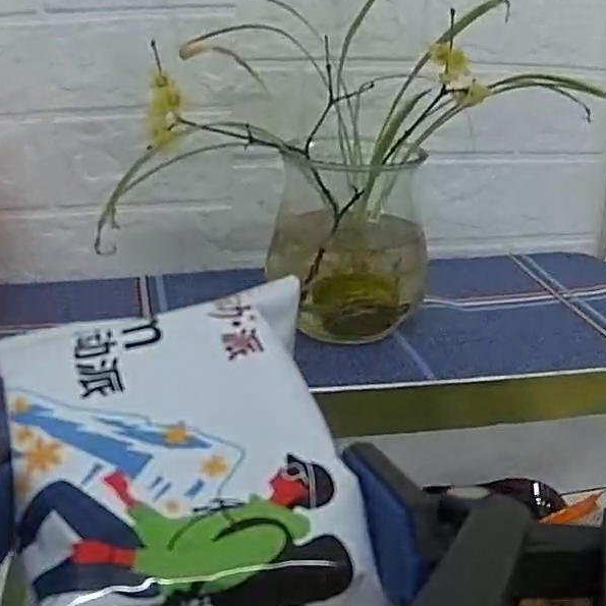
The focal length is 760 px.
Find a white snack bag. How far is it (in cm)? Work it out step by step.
Location: (186, 502)
Opposite edges: (16, 535), (344, 466)
Span in pixels = √((344 − 16)² + (535 − 466)²) = 335 px
Physical span ≈ 6.0 cm
Distance = focal length × physical span ÷ span in pixels = 760 × 6.0 ÷ 335 = 13.6 cm
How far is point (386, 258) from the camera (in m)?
0.48
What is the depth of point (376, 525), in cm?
12.3
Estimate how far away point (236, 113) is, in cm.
57.0
